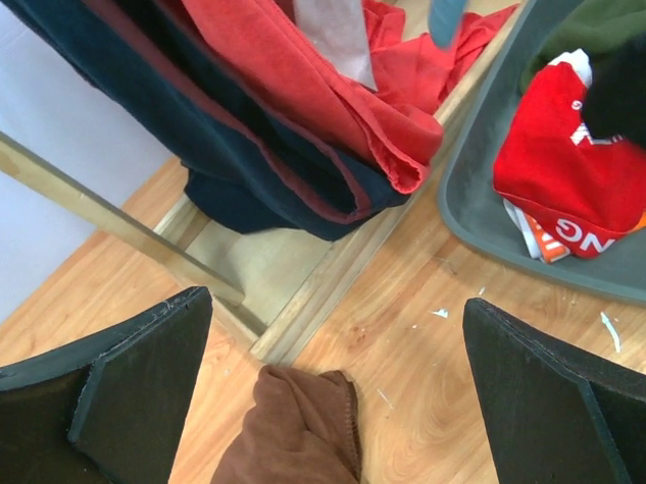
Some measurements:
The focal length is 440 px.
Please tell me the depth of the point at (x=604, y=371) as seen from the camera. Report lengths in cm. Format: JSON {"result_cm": 8.1}
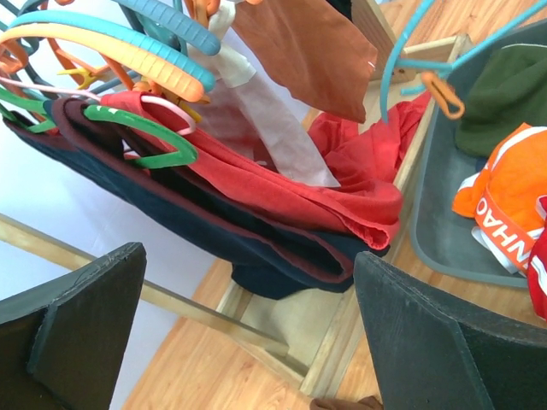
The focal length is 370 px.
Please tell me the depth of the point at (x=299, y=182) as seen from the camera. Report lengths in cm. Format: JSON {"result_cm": 35.3}
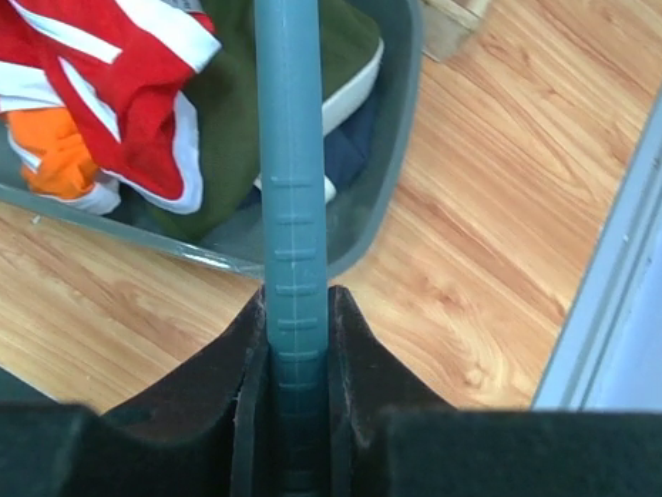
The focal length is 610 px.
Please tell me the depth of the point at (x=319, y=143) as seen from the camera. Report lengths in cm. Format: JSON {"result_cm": 10.2}
